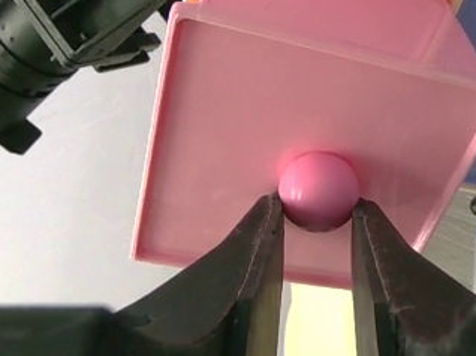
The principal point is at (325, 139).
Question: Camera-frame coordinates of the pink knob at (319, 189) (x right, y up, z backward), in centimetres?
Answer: (-0.1, -1.1, -13.4)

